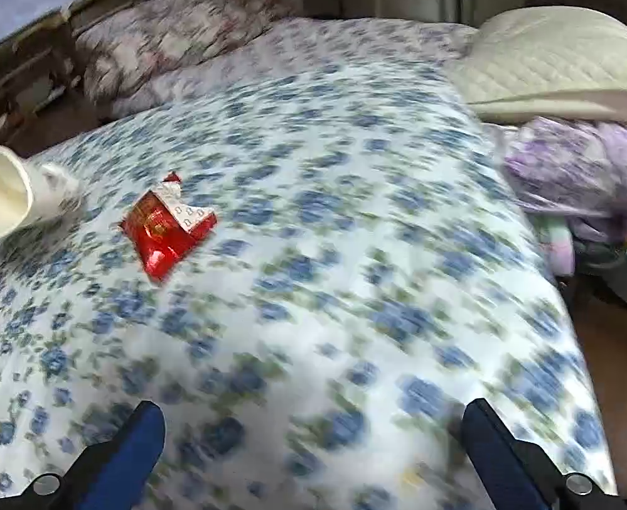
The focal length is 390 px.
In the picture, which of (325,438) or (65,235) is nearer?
(325,438)

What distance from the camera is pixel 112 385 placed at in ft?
0.47

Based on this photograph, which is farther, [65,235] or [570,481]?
[65,235]

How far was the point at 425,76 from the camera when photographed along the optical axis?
11.84 inches

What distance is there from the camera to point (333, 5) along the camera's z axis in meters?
1.55

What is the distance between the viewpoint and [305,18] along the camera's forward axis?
125.7 centimetres

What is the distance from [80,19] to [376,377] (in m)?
3.62

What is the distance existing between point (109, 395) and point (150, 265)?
6.6 cm

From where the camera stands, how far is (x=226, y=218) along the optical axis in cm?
20.5

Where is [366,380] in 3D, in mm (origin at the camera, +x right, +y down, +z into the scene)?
(18, 43, 128)

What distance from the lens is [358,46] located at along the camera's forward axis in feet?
3.24

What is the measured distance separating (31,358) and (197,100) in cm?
27.4

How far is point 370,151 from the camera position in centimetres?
22.4

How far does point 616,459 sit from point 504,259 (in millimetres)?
632

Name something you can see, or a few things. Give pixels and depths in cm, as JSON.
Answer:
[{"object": "bed", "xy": [376, 259], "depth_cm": 16.5}, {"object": "red wrapper", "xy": [166, 228], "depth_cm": 18.2}]

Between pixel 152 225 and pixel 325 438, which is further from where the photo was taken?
pixel 152 225

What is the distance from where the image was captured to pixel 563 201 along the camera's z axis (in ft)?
1.20

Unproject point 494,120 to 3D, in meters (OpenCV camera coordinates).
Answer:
(0.225, -0.174, 0.429)
